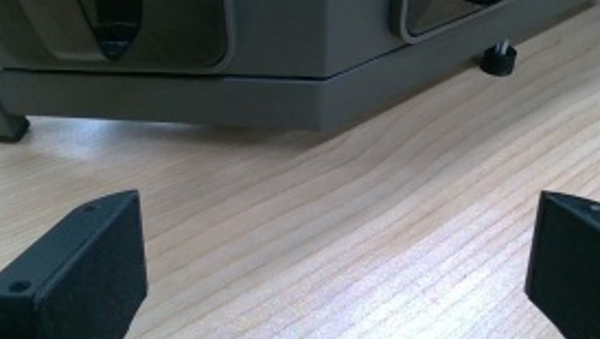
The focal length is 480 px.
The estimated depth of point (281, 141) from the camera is 181 millimetres.
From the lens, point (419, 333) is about 122 millimetres away.
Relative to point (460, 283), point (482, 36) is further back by 69 millimetres.
